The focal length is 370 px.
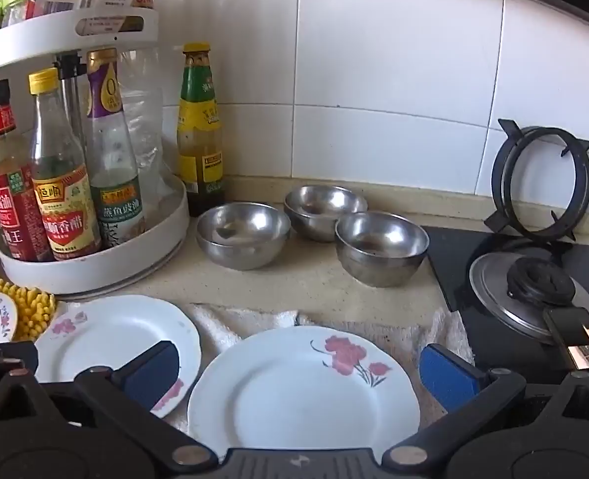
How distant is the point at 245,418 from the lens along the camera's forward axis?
0.836ft

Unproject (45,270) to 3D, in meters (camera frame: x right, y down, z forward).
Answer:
(-0.275, 0.031, 0.342)

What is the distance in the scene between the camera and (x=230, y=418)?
253 millimetres

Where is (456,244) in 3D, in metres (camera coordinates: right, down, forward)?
(0.238, 0.005, 0.509)

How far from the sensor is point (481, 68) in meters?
0.487

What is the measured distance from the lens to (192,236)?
0.510 meters

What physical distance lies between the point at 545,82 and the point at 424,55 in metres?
0.223

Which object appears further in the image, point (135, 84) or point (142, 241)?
point (135, 84)

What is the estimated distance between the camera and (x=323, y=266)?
0.455m

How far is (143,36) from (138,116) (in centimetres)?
10.8

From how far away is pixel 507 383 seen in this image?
0.247 feet

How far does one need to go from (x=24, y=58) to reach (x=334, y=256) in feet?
1.421

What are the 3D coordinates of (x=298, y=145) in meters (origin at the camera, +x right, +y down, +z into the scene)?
(0.006, -0.150, 0.578)

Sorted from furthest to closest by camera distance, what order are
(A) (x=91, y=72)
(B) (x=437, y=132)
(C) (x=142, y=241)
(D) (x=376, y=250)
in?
(B) (x=437, y=132) > (D) (x=376, y=250) > (C) (x=142, y=241) > (A) (x=91, y=72)

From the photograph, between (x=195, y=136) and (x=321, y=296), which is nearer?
(x=321, y=296)

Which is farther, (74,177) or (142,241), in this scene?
(142,241)

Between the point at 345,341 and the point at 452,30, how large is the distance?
18.84 inches

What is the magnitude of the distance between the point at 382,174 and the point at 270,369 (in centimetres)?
40.0

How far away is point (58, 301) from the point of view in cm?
36.3

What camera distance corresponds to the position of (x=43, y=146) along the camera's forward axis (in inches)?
11.72

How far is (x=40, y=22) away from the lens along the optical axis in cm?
24.5

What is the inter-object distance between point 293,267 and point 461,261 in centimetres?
22.8

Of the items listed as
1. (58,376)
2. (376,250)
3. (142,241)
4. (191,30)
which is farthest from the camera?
(191,30)
